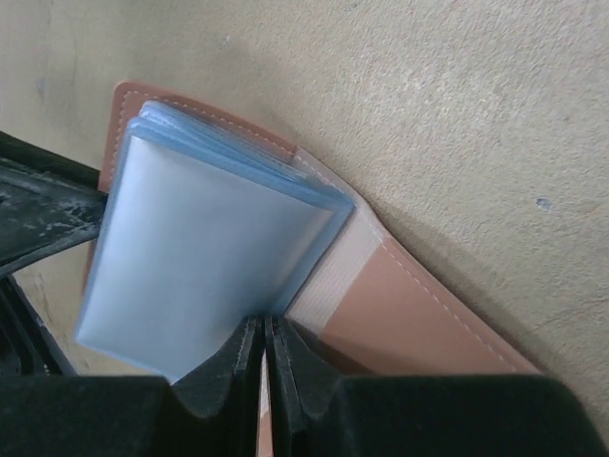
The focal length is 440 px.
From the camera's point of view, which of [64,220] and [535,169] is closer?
[535,169]

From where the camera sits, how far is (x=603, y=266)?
0.092 meters

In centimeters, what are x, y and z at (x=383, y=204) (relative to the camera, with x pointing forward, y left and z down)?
(12.3, -2.2, -0.7)

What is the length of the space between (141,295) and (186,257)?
2.2 centimetres

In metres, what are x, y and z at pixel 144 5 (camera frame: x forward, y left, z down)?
(0.185, 0.070, -0.098)

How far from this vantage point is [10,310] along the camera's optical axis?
36.2 cm

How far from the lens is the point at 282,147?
0.140 metres

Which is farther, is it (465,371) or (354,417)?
(465,371)

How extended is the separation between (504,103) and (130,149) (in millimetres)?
91

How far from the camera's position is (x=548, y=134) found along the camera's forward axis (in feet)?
0.314

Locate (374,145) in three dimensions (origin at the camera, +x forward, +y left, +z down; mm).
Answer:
(122, -19, -23)

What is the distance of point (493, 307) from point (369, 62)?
7.1 centimetres

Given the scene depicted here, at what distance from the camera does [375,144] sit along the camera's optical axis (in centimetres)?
12.2

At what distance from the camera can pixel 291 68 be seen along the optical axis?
0.450 ft

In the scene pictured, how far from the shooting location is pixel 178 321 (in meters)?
0.138

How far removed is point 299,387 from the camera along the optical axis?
8.0 cm

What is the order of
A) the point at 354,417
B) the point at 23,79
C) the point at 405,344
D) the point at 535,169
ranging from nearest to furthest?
the point at 354,417
the point at 535,169
the point at 405,344
the point at 23,79

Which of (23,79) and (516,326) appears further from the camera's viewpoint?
(23,79)

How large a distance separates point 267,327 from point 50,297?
10.18 inches

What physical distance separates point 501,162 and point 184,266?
0.089 metres

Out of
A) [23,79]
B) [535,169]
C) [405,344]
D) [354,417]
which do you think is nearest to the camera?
[354,417]

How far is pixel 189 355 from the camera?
14.4 centimetres

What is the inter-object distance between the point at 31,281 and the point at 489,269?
13.96 inches
